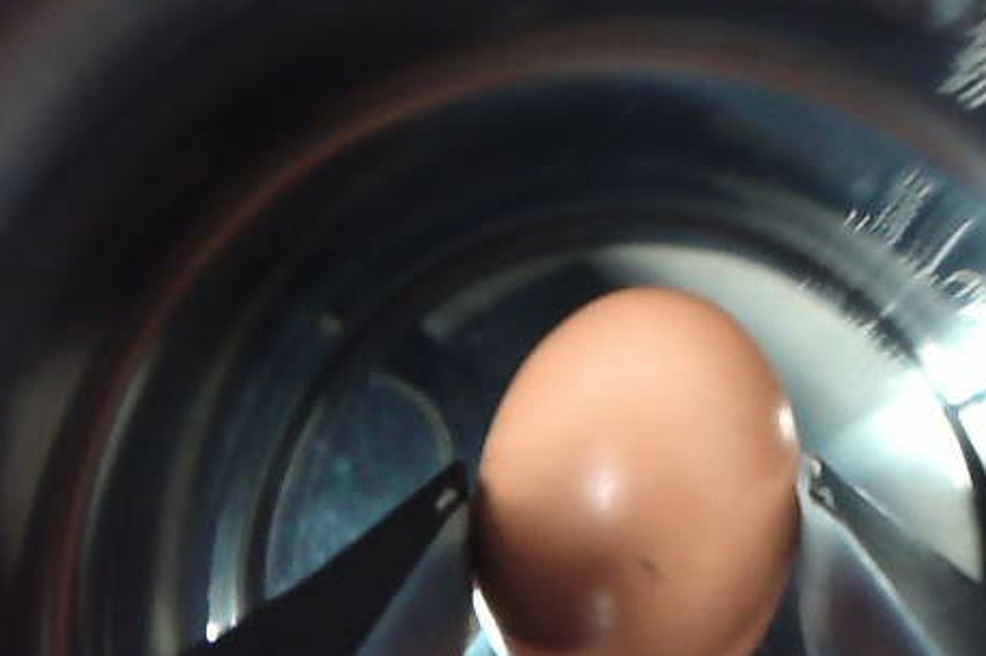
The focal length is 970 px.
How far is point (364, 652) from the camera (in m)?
0.086
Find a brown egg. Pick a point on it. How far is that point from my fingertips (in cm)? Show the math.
Where the fingertips would meet: pixel (636, 487), depth ≈ 13.4 cm
Brown egg: pixel (636, 502), depth ≈ 10.8 cm
Forward = object depth - fingertip depth = 10.8 - 13.4 = -2.6 cm
Right of the fingertips ≈ 0.0 cm
Down from the fingertips ≈ -0.3 cm
Distance = √(forward² + right² + down²) = √((-2.6)² + 0.0² + (-0.3)²) = 2.6 cm
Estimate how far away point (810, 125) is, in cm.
17.0
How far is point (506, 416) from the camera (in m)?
0.122
